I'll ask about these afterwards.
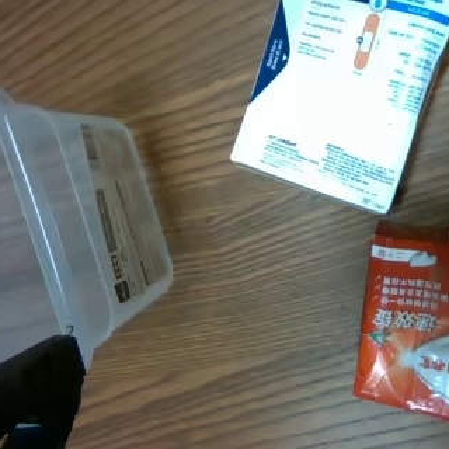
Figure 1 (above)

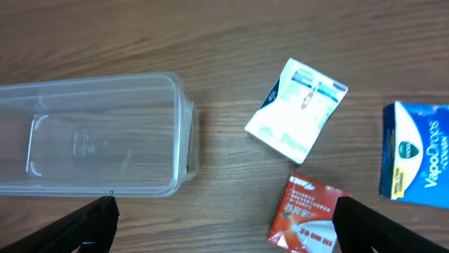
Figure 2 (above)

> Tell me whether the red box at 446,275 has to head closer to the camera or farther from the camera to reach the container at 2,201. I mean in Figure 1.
farther
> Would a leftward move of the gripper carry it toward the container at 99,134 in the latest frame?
yes
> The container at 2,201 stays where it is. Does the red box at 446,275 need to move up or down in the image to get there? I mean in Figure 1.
up
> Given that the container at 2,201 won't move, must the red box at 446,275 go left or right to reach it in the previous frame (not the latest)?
left
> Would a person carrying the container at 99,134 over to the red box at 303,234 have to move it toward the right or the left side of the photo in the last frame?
right
